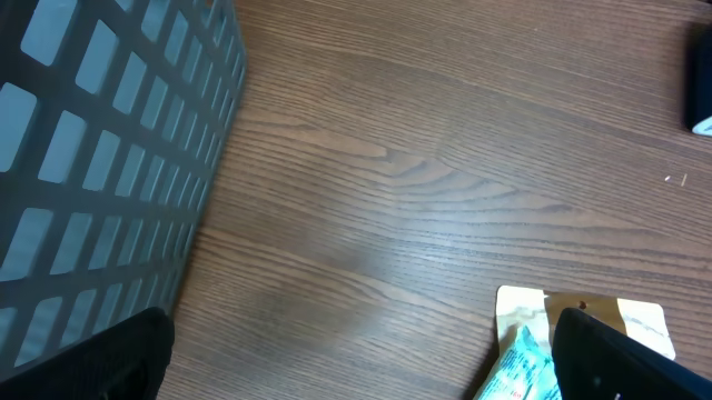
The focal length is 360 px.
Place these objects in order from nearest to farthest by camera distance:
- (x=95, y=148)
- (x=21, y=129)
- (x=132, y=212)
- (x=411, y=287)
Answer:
(x=21, y=129) → (x=95, y=148) → (x=132, y=212) → (x=411, y=287)

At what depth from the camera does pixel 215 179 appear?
0.347 m

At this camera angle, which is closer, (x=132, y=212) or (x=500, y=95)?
(x=132, y=212)

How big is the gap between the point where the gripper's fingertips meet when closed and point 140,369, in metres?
0.050

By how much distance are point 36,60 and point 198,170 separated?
168 millimetres

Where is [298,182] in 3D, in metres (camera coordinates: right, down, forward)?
(-0.056, -0.018, 0.349)

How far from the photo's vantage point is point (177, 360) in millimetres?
324

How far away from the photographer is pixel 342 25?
373 mm

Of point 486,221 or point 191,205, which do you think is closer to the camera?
point 191,205

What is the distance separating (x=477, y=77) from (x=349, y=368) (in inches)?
12.25

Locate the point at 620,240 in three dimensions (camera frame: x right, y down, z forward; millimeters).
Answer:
(258, 39, 350)

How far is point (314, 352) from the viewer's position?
0.328 m

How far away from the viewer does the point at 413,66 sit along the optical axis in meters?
0.369

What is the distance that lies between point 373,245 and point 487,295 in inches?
4.63

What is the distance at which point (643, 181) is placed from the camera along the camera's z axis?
1.177ft

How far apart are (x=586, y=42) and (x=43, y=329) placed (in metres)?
0.490

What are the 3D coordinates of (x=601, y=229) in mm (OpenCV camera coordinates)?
(240, 28, 351)

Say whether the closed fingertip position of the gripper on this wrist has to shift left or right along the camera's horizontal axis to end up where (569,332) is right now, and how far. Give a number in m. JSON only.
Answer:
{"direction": "right", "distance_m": 0.049}

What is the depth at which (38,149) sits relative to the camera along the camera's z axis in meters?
0.119

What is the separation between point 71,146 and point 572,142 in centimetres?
39.9

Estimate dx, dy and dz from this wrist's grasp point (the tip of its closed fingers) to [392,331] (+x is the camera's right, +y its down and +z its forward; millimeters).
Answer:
(34, 87, 237)

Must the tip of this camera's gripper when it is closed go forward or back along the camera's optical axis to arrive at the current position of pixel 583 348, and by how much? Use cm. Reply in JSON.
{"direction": "back", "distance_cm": 1.9}

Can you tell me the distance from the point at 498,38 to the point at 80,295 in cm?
40.9

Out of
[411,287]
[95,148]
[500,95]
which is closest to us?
[95,148]

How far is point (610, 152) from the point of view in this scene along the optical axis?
362 millimetres

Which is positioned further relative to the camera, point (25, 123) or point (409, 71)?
point (409, 71)

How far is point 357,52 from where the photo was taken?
1.212 ft
